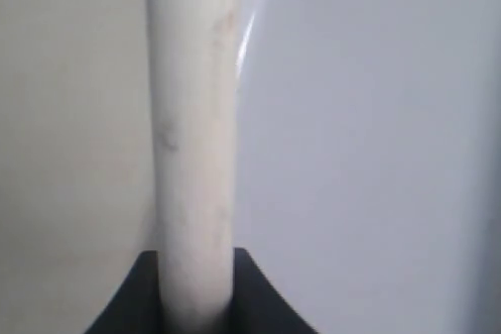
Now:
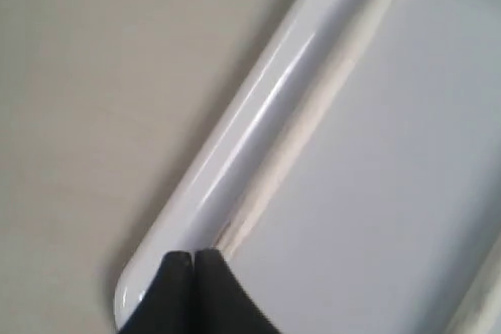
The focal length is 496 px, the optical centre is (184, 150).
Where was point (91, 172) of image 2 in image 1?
[84, 227]
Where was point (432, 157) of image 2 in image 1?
[424, 84]
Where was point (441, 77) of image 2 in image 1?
out of view
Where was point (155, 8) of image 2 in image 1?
[96, 42]
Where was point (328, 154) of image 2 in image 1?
[310, 122]
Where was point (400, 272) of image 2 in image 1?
[436, 225]
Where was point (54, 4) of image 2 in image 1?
[6, 76]
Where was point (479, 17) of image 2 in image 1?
out of view
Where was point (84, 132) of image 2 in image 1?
[66, 190]
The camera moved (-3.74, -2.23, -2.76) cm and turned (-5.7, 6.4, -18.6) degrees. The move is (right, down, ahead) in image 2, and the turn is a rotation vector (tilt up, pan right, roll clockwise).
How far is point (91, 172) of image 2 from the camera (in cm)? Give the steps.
In image 1: (84, 227)
Lens distortion: small
Corrected for the turn = (84, 227) rotated by (5.7, -6.4, 18.6) degrees = (15, 134)
Disparity in x = 15 − 91 = -76 px
Pixels from centre = 15 − 184 = -169 px
Depth = (focal length × move right − pixels from centre × move ahead) ÷ disparity = (496 × (-3.74) − (-169) × (-2.76)) ÷ (-76) = (-1855.04 − 466.44) ÷ (-76) = -2321.48 ÷ (-76) = 30.5 cm
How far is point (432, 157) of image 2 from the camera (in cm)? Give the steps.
In image 1: (424, 84)
Lens distortion: small
Corrected for the turn = (424, 84) rotated by (5.7, -6.4, 18.6) degrees = (377, 107)
Disparity in x = 377 − 432 = -55 px
Pixels from centre = 377 − 184 = 193 px
Depth = (focal length × move right − pixels from centre × move ahead) ÷ disparity = (496 × (-3.74) − 193 × (-2.76)) ÷ (-55) = (-1855.04 − (-532.68)) ÷ (-55) = -1322.36 ÷ (-55) = 24.0 cm
